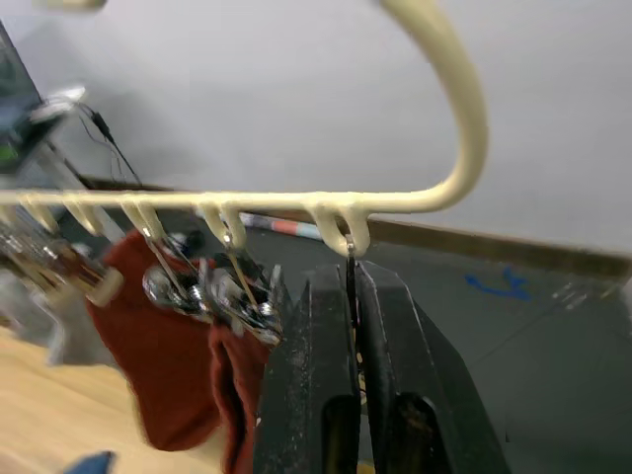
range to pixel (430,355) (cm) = 6.5
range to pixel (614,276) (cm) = 94.7
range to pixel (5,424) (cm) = 38.5
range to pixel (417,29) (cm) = 6.9
